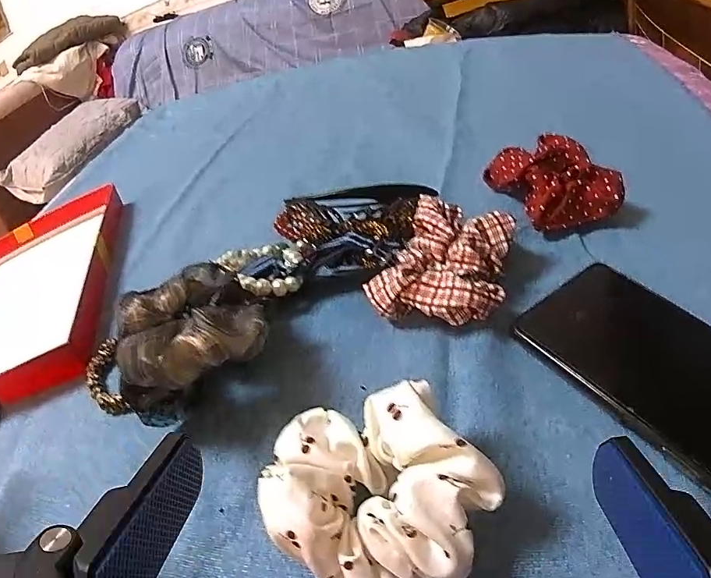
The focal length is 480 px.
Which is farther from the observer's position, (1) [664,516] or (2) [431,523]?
(2) [431,523]

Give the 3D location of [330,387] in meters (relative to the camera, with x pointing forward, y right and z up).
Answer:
(0.255, -0.014, -0.053)

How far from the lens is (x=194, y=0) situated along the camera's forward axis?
6.042ft

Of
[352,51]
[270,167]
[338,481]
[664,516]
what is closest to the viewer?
[664,516]

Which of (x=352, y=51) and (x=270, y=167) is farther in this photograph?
(x=352, y=51)

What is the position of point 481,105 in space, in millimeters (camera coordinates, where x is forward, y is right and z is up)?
(482, 135, 202)

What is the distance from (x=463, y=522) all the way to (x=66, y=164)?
5.979ft

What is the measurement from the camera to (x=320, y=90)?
0.643 m

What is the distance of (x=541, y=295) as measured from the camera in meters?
0.266

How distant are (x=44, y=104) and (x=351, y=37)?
1.373 meters

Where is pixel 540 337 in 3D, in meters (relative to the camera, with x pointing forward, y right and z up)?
(0.232, 0.095, -0.025)

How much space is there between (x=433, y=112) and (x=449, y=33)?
0.902 meters

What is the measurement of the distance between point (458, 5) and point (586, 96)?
1.001 meters

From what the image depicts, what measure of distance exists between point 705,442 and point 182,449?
0.206 meters

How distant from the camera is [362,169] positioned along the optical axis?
42.8 cm

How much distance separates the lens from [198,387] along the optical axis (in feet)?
0.888

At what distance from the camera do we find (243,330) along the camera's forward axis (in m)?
0.236

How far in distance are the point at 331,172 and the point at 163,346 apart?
0.267 metres

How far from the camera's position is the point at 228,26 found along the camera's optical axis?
167.8 cm

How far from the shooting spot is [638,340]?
212 mm

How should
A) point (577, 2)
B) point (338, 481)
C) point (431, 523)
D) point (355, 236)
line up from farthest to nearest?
point (577, 2), point (355, 236), point (338, 481), point (431, 523)

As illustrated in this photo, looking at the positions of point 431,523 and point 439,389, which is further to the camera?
point 439,389

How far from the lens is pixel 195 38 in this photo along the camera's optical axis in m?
1.728
